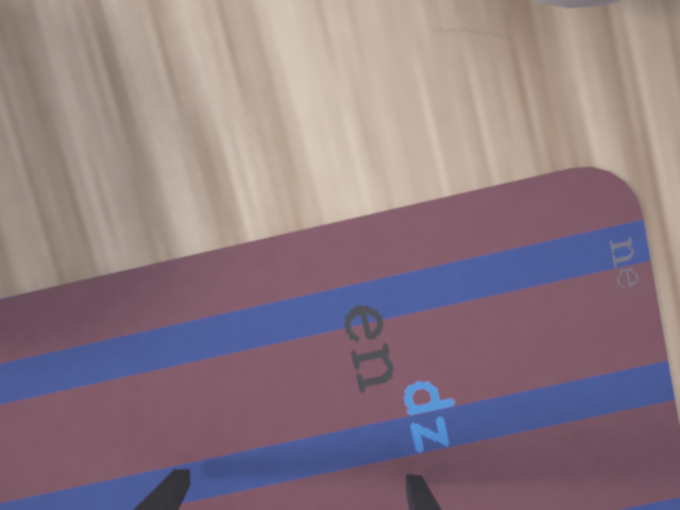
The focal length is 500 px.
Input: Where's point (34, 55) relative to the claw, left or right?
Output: left
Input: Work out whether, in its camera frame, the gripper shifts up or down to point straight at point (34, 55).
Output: up
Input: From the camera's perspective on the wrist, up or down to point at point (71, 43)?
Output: up
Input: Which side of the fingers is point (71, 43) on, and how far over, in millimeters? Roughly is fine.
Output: 52 left
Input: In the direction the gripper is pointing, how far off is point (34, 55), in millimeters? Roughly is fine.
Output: 5
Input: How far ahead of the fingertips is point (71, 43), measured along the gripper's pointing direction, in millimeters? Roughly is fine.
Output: 5
